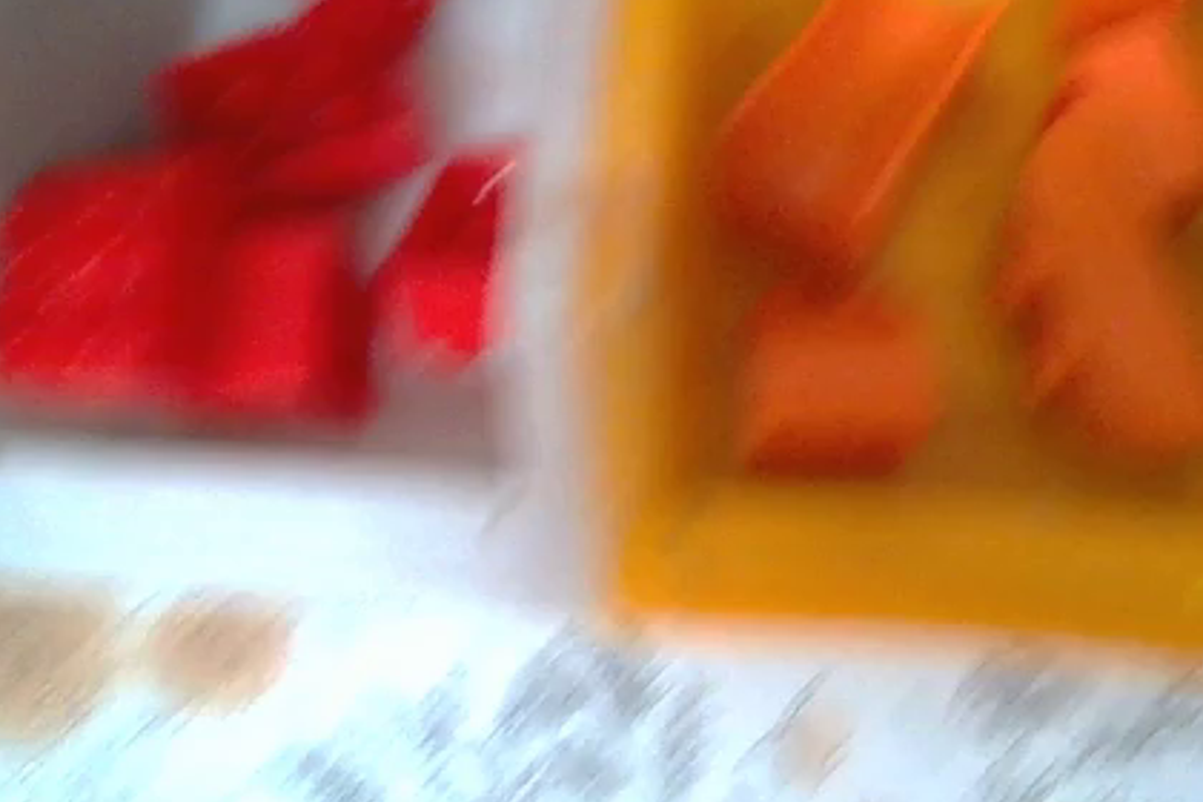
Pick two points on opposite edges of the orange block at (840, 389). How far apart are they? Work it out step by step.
True size ~ 3.2 cm
Opposite edges: (840, 299), (840, 474)
Size in the image = 474 - 299 = 175 px
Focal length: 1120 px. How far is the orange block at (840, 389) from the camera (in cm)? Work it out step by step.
Depth = focal length * true size / size in the image = 1120 * 3.2 / 175 = 20.5 cm
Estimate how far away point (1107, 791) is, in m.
0.208
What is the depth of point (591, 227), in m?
0.154
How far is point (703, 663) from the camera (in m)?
0.218
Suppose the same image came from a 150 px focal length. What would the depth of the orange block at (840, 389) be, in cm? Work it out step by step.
Depth = focal length * true size / size in the image = 150 * 3.2 / 175 = 2.7 cm
